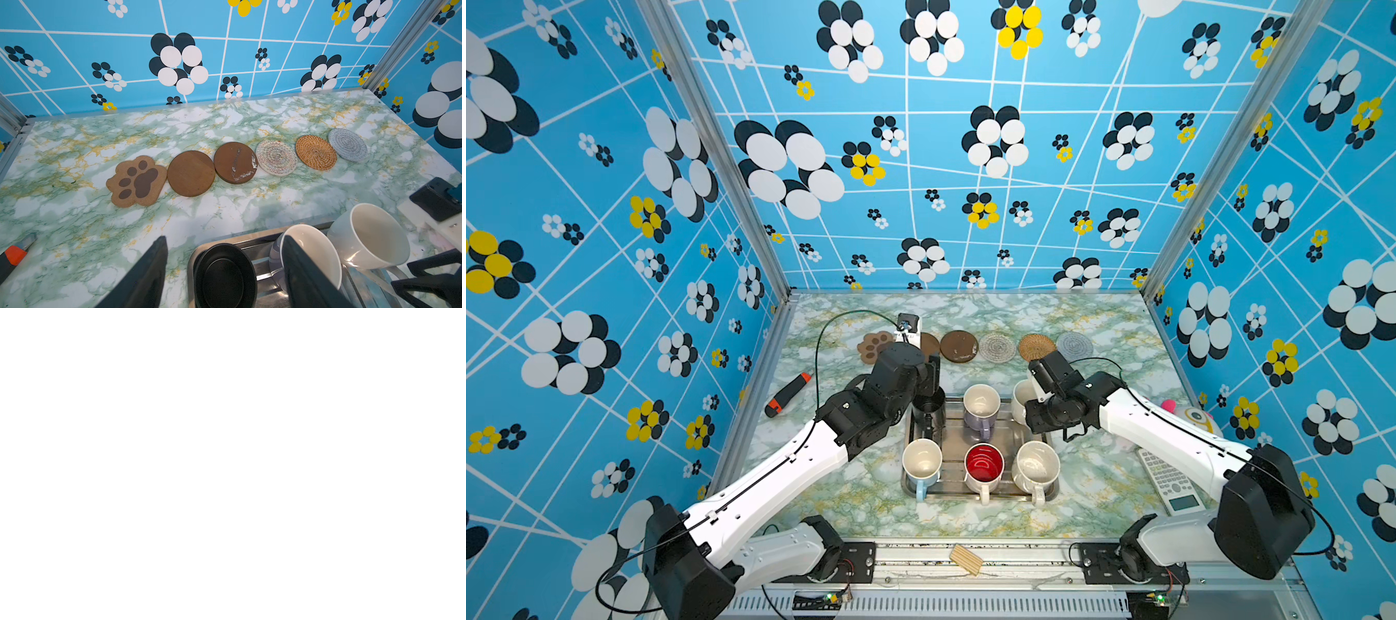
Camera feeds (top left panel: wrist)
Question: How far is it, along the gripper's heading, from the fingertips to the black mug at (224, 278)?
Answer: 105 mm

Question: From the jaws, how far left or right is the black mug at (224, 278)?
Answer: right 2 mm

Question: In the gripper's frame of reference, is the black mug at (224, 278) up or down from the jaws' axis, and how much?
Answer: down 230 mm

